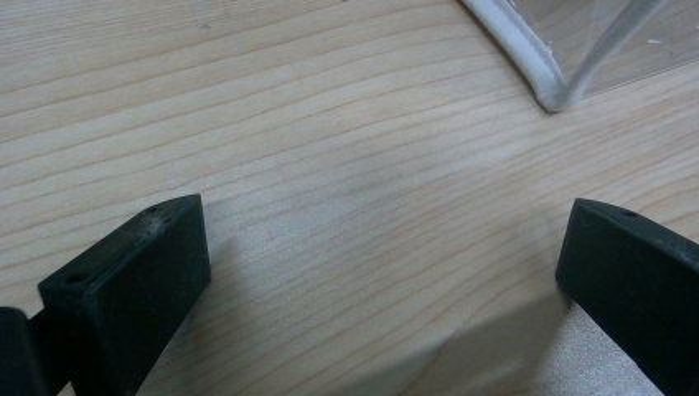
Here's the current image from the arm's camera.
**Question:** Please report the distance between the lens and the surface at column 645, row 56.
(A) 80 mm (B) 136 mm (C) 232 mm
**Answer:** (B)

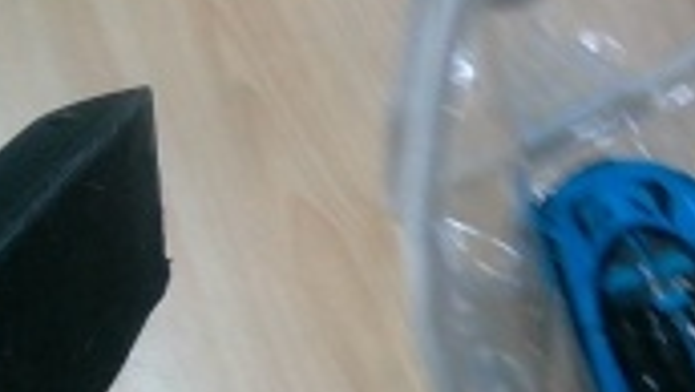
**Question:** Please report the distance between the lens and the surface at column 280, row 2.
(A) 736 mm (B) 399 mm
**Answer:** (B)

